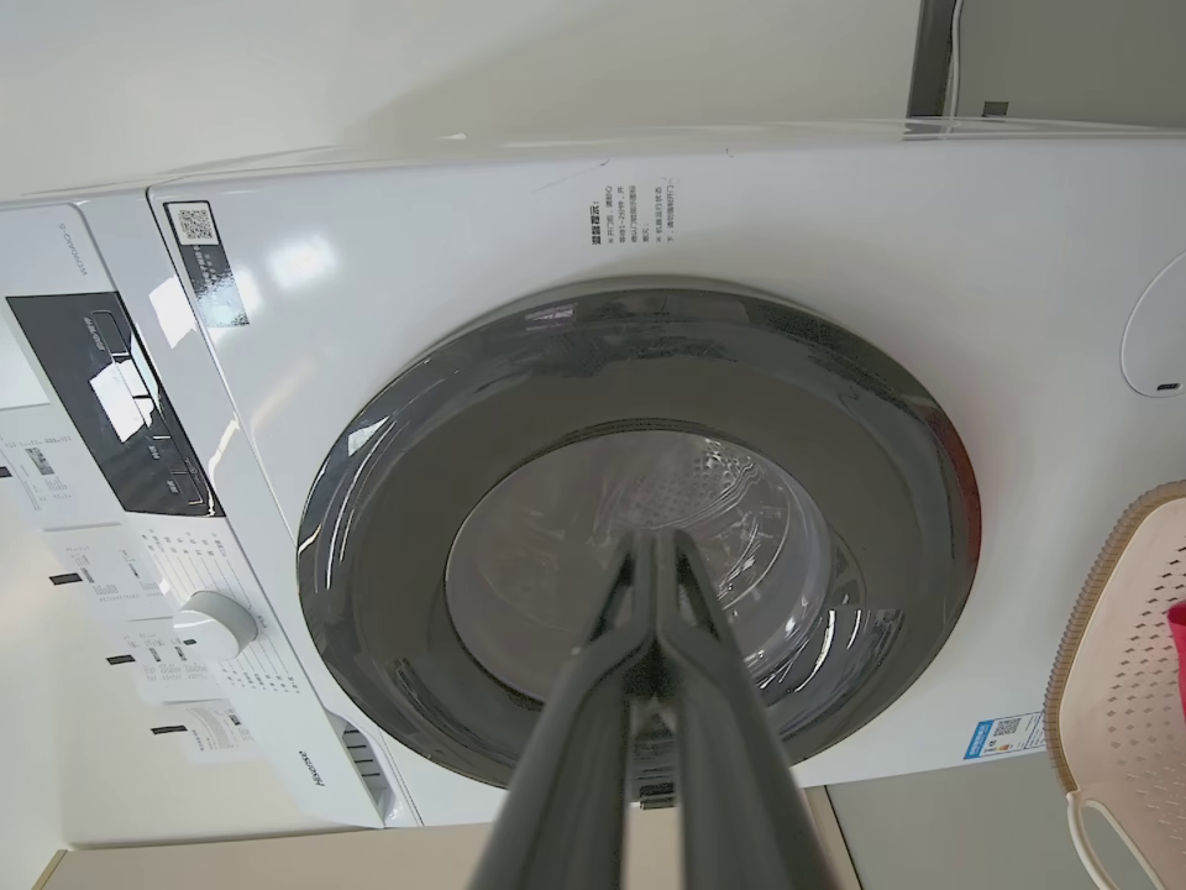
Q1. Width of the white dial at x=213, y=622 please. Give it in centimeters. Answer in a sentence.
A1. A grasp on the white dial at x=213, y=622 requires a jaw opening of about 5.4 centimeters.

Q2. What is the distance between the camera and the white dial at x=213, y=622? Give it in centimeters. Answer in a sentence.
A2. The white dial at x=213, y=622 has a depth from the camera of 47.8 centimeters.

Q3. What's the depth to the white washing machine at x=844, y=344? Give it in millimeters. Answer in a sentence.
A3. The distance between the lens and the white washing machine at x=844, y=344 is 356 millimeters.

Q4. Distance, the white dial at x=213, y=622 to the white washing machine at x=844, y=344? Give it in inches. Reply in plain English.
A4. Straight-line distance, the white dial at x=213, y=622 to the white washing machine at x=844, y=344: 20.2 inches.

